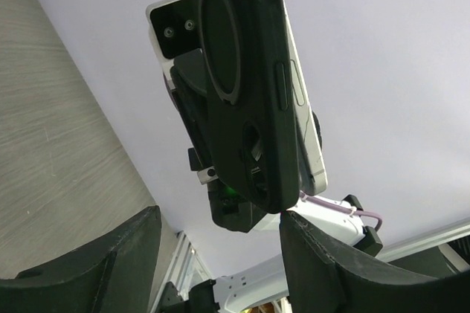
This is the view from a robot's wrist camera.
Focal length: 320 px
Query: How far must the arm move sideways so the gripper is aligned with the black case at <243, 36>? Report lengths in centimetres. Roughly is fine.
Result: right 1 centimetre
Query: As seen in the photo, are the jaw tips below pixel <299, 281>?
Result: no
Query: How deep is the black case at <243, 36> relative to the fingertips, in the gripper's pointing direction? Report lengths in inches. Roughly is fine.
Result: approximately 1 inch
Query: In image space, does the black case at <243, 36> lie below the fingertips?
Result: no
